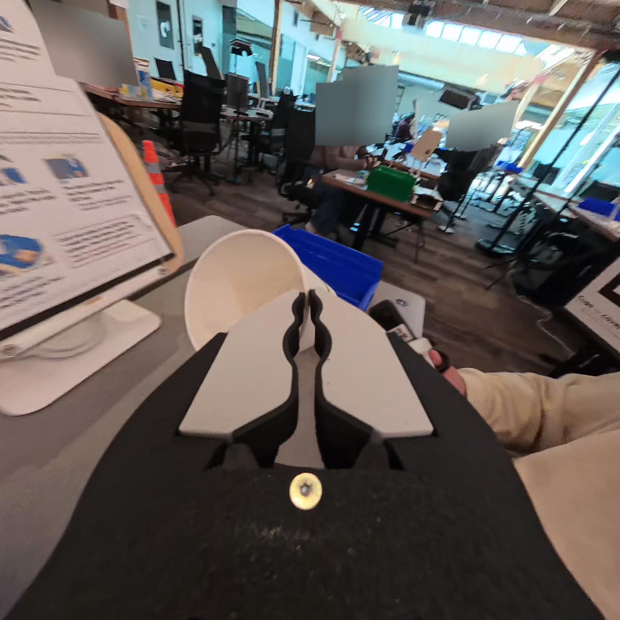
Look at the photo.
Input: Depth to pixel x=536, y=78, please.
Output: roughly 4.873 meters
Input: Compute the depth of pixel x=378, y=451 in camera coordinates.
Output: roughly 0.058 meters
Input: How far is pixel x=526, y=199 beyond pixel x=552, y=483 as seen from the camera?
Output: roughly 2.641 meters
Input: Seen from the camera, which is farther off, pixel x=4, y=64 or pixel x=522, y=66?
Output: pixel x=522, y=66
